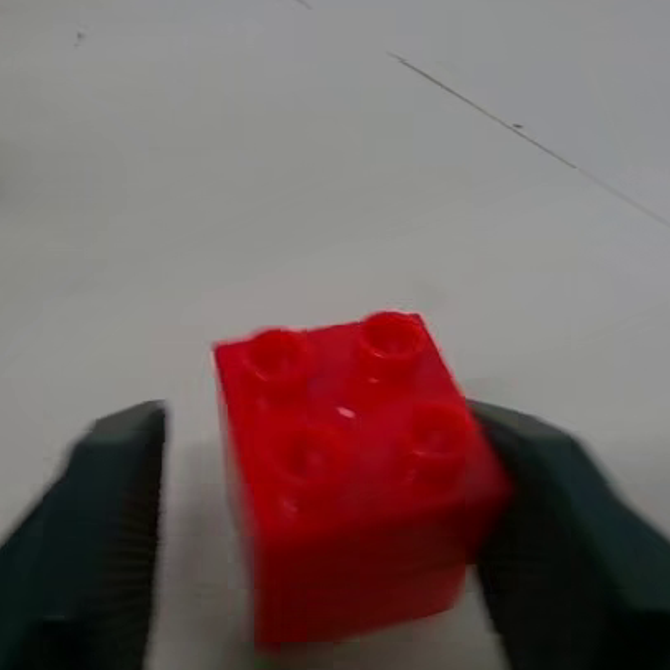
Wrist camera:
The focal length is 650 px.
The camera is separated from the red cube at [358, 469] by 8 cm.
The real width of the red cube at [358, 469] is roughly 3 cm.
